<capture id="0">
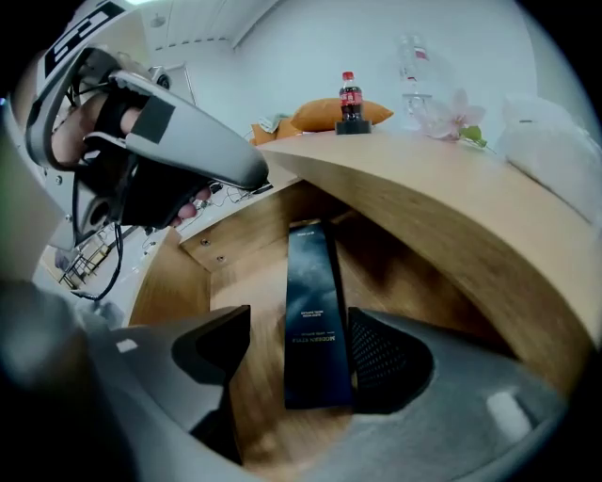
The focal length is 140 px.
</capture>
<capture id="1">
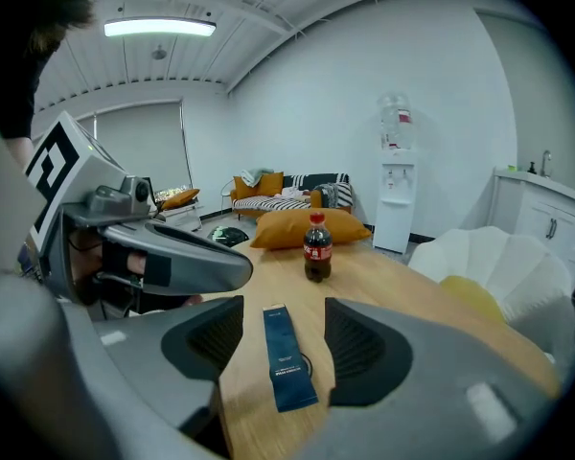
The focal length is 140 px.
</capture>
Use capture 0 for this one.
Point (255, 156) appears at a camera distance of 2.8 in.
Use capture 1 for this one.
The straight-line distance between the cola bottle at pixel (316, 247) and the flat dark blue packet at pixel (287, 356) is 7.4 in.
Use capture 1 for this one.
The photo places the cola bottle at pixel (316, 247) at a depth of 10.9 in.
